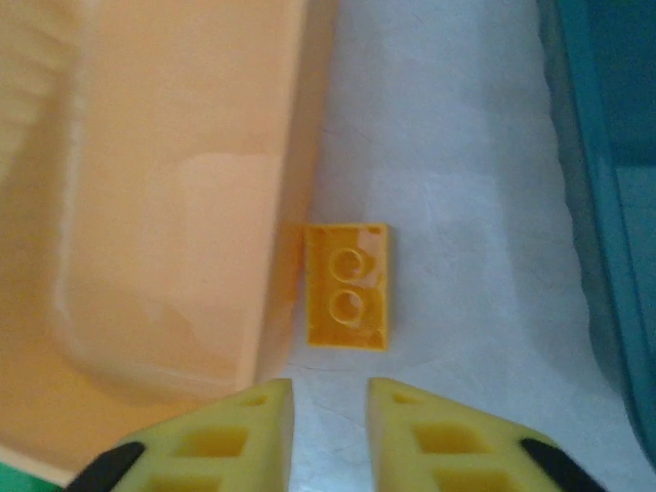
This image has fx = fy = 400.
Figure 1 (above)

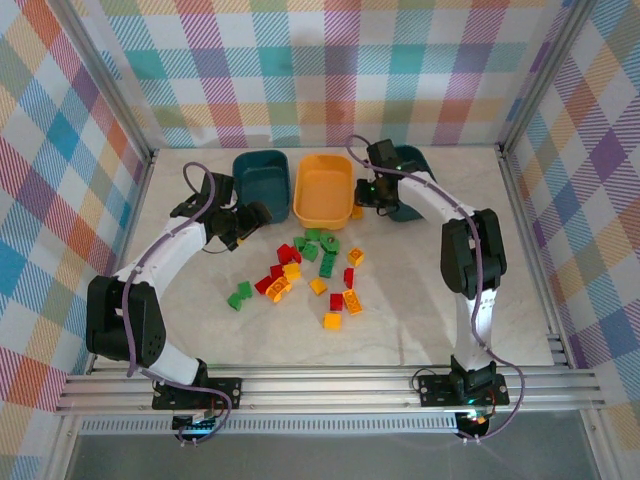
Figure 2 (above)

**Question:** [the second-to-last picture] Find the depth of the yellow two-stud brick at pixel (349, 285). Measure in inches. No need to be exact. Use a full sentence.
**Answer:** The z-distance from the camera to the yellow two-stud brick at pixel (349, 285) is 6 in.

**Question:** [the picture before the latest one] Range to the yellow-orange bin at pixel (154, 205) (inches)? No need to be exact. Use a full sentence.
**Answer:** The z-distance from the camera to the yellow-orange bin at pixel (154, 205) is 8 in.

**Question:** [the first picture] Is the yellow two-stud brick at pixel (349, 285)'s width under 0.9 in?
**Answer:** Nope

